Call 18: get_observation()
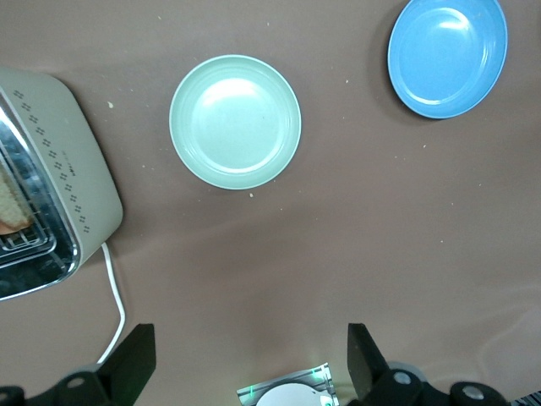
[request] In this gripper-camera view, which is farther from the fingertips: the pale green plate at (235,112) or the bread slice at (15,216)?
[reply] The pale green plate
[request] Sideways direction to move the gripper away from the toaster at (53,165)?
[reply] Right
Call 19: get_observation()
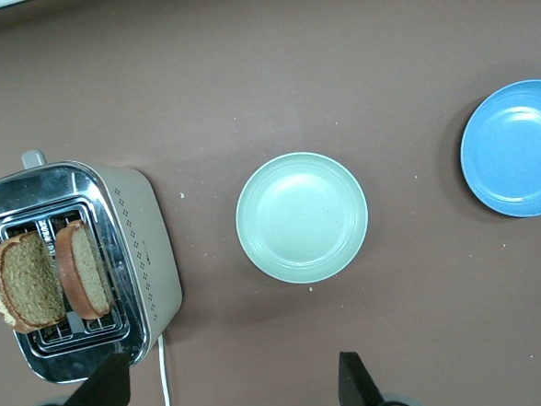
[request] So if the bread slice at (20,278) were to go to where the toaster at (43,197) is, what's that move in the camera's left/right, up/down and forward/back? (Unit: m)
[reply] Right by 0.018 m, up by 0.087 m and forward by 0.011 m
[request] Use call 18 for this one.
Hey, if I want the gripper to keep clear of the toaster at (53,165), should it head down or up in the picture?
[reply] Down
